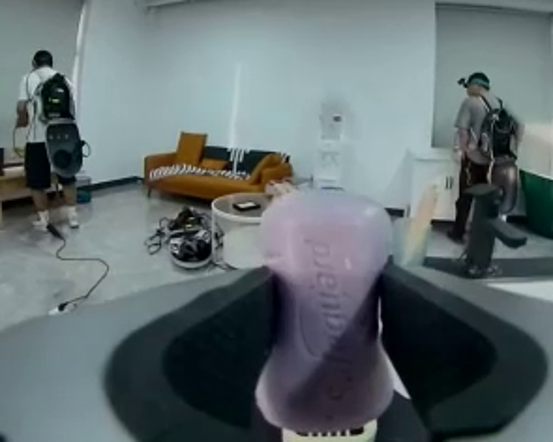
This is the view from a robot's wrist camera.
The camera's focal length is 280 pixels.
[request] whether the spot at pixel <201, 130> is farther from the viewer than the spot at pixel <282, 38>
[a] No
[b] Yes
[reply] b
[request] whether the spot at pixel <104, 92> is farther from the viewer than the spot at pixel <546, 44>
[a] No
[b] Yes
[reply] b
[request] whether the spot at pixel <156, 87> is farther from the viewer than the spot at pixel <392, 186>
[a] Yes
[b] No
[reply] a
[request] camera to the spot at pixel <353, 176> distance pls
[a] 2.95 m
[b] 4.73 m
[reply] a
